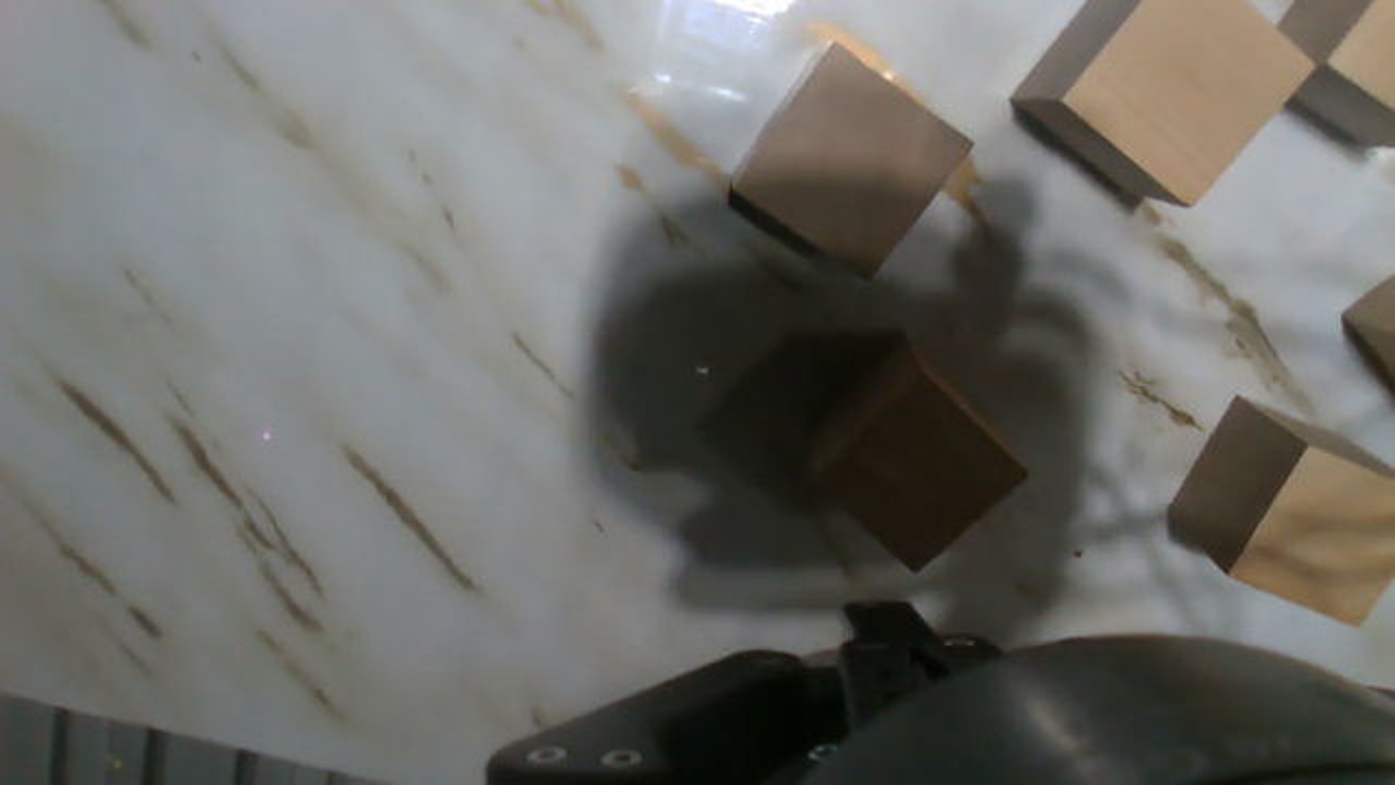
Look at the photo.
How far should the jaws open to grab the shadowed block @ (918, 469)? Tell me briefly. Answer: Approximately 2.7 inches.
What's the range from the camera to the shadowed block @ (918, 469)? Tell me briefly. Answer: Roughly 14.4 inches.
